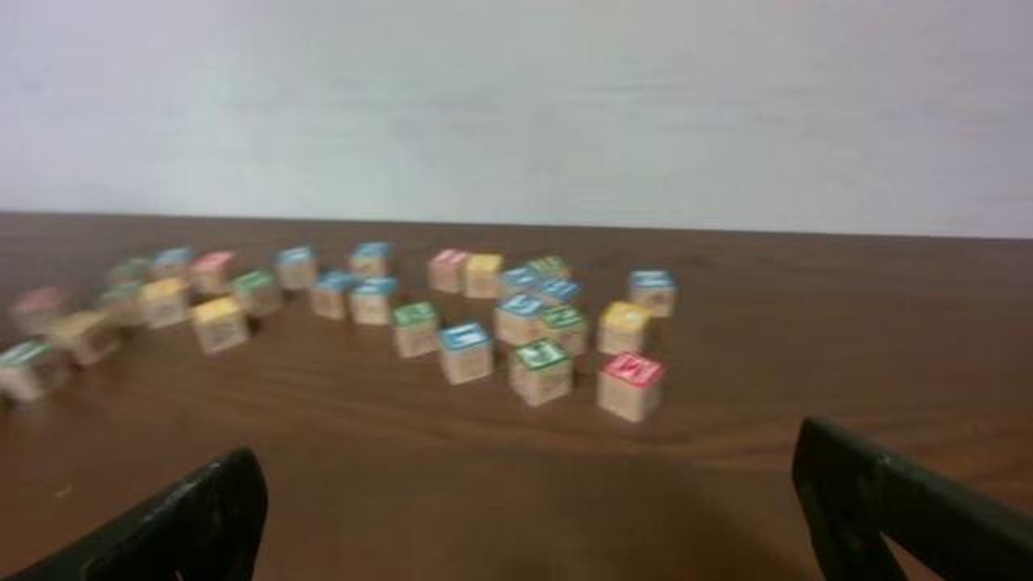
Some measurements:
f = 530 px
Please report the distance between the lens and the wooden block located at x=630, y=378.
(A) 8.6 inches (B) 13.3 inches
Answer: B
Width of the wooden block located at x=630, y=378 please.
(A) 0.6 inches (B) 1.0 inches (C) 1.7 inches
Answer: C
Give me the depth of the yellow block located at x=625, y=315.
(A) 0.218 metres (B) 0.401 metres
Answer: B
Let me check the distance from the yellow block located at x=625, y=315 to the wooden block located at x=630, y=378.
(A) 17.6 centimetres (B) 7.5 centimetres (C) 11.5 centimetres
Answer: B
